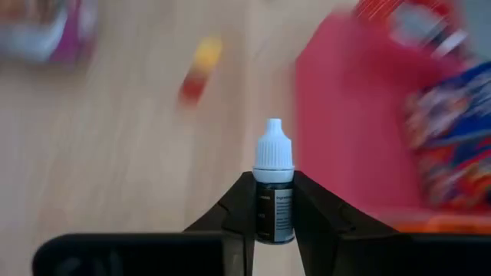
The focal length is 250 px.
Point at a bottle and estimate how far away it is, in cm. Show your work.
Pixel: (273, 169)
Endpoints: (272, 243), (274, 119)
Size in the image = √((274 - 272)² + (243 - 119)²) = 124 px
Real size ≈ 4.8 cm
Distance = focal length × real size / size in the image = 250 × 4.8 / 124 = 9.7 cm
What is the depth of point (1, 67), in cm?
17.2
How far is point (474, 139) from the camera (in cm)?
26.2
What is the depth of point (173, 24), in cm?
23.5
